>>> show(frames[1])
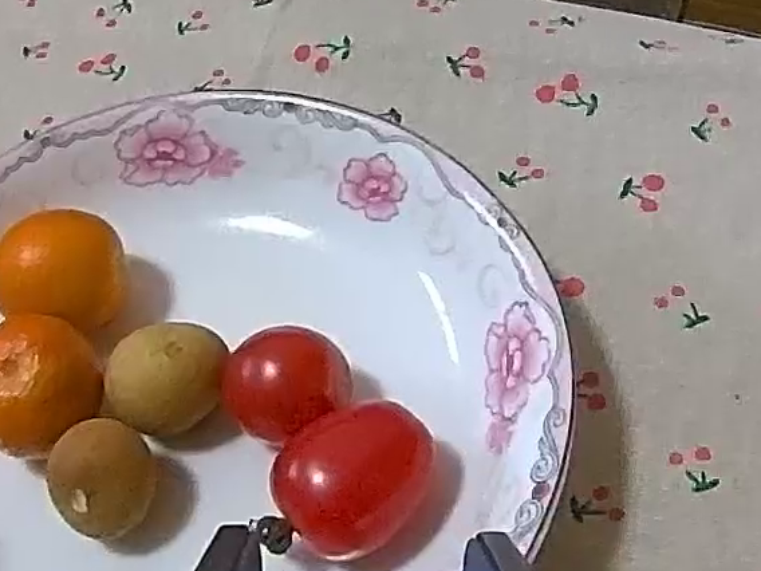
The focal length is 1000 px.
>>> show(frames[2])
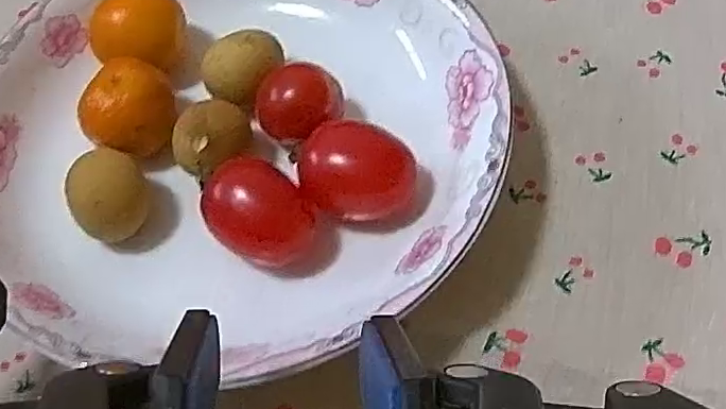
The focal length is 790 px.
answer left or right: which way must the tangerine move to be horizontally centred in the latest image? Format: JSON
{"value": "right"}
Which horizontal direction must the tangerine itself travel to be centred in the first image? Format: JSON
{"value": "right"}
